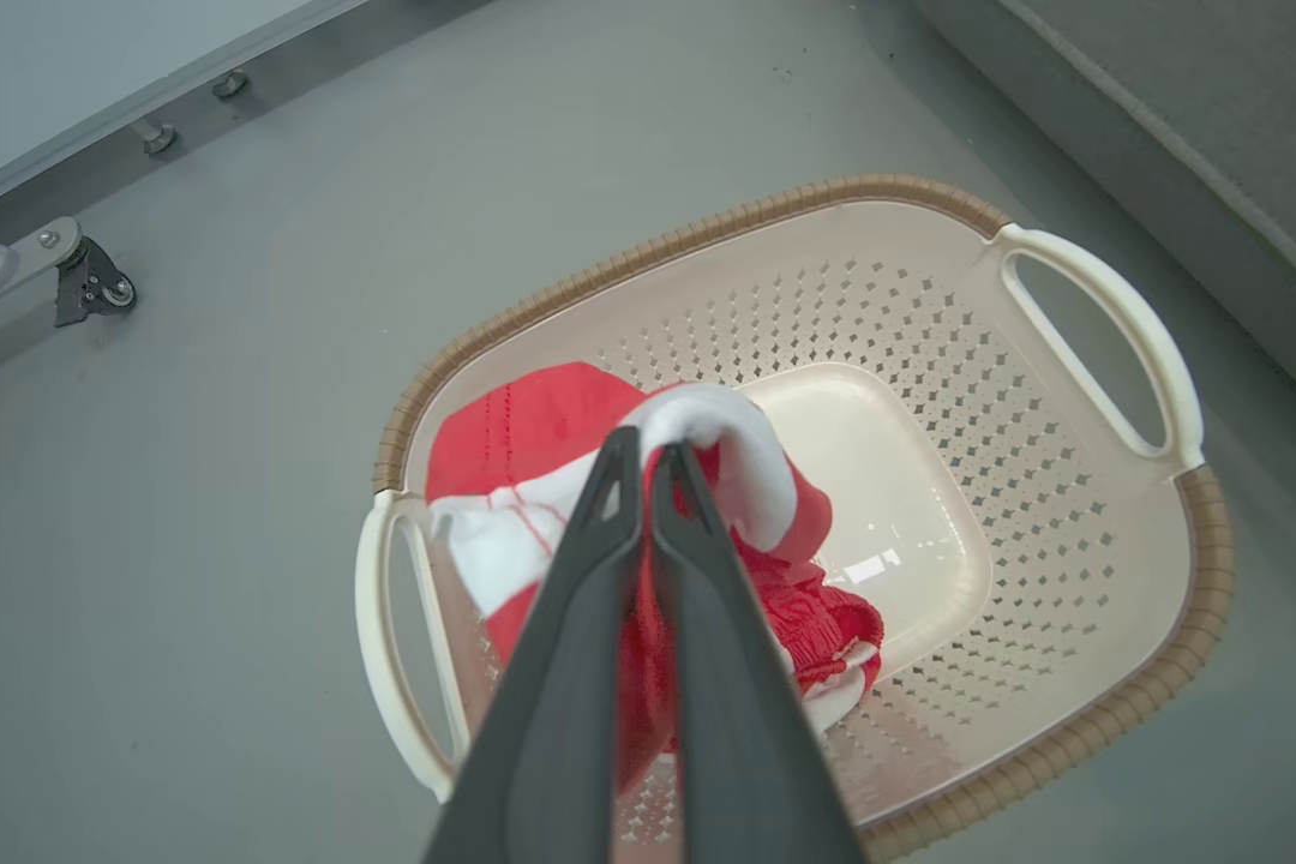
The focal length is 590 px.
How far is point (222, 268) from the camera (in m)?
0.538
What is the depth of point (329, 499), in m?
0.438
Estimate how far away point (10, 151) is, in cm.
48.4
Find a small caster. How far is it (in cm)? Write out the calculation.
Position in the image: (96, 281)
Edges: (80, 241), (96, 313)
Span in pixels = √((96 − 80)² + (313 − 241)²) = 74 px
Real span ≈ 6.1 cm
Distance = focal length × real span / span in pixels = 590 × 6.1 / 74 = 48.6 cm
